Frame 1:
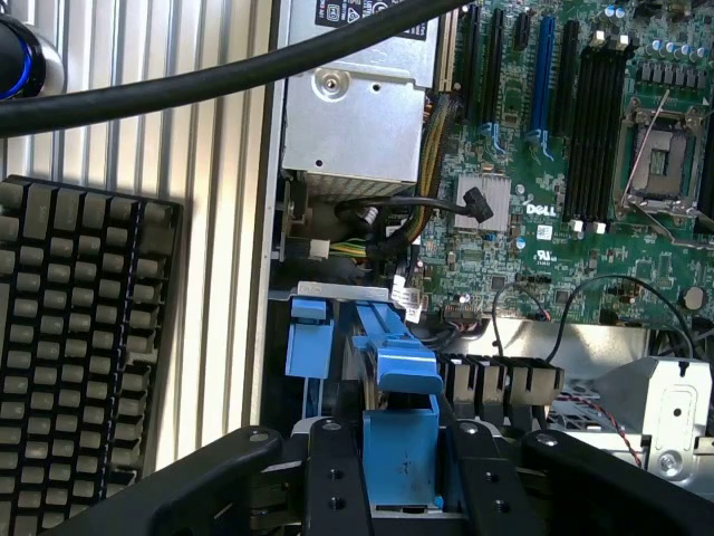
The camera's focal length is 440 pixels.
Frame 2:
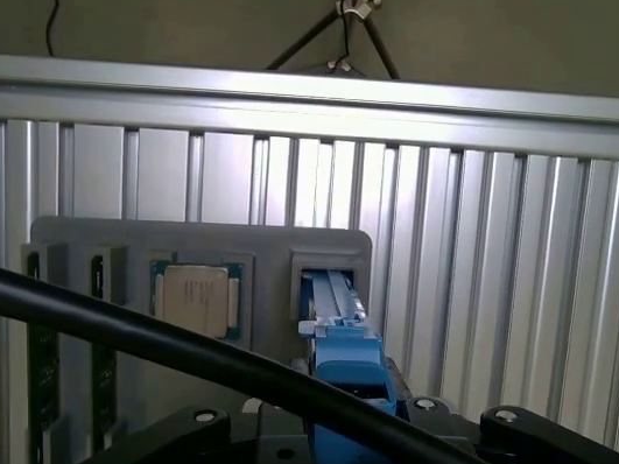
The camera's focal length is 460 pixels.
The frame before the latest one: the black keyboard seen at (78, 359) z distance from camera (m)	0.323
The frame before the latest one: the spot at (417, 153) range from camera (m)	0.204
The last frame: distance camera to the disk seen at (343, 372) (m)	0.120
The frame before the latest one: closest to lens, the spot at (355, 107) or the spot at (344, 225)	spot at (355, 107)
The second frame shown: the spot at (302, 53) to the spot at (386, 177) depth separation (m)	0.691
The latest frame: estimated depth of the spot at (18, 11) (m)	1.067
